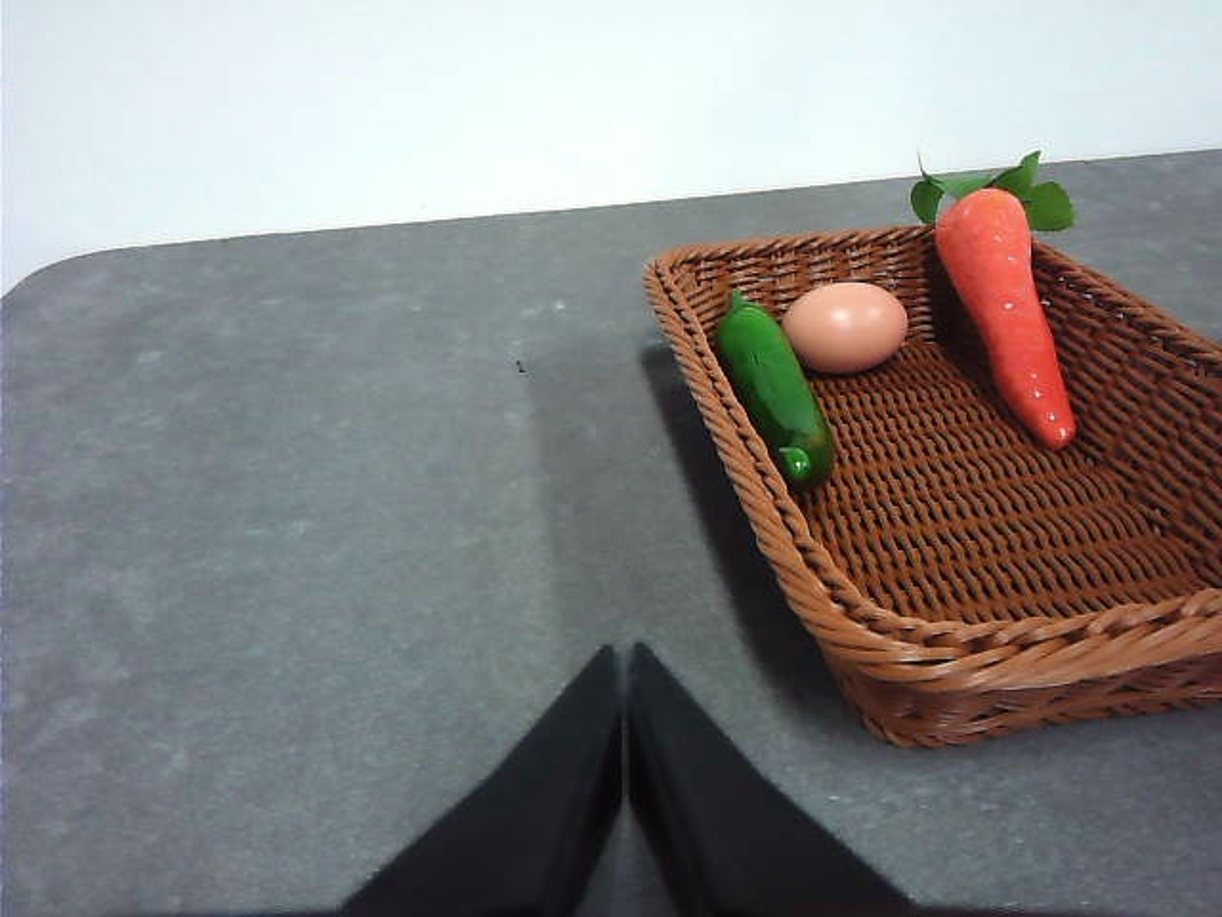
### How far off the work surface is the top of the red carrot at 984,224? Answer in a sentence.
Its top is 8.9 centimetres up.

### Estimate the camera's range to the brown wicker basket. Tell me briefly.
Somewhere near 30.0 centimetres.

